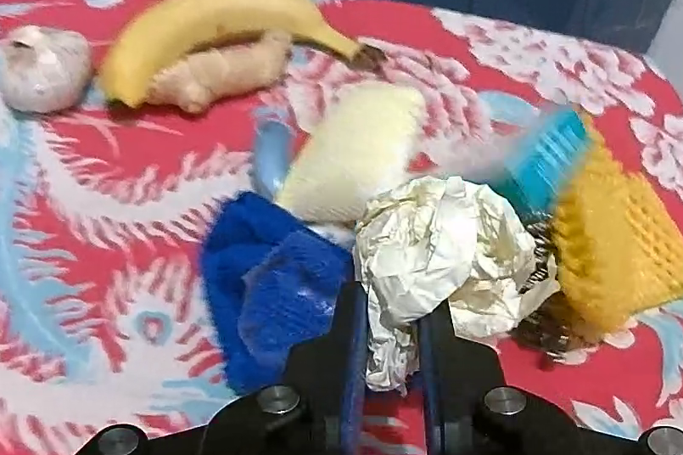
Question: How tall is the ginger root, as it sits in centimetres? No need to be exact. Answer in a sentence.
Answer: Its top is 2cm up.

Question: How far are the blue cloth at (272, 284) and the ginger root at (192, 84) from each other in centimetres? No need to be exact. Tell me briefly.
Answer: ~13cm

